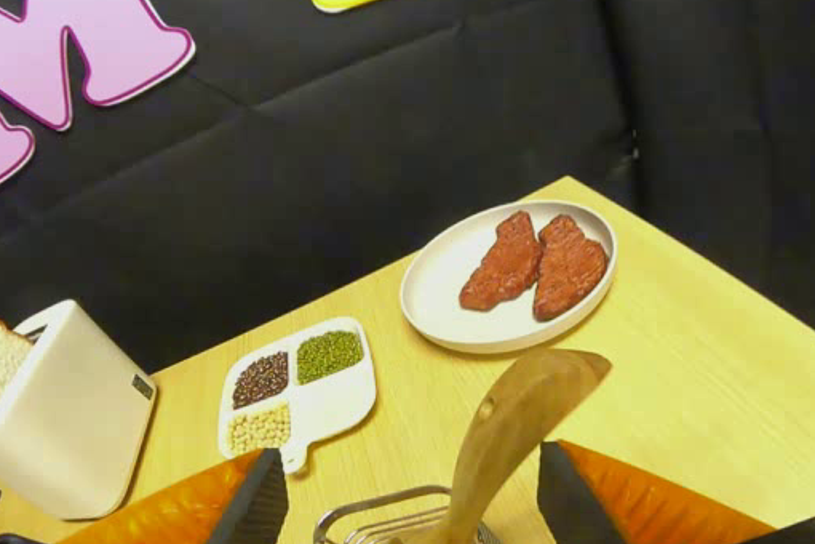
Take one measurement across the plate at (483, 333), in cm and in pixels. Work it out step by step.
True span ≈ 20.3 cm
Edges: (405, 312), (616, 242)
Apparent span = sqrt((616 - 405)^2 + (312 - 242)^2) = 222 px
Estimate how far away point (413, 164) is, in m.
0.699
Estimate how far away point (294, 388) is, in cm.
43.3
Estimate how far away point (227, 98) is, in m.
0.578
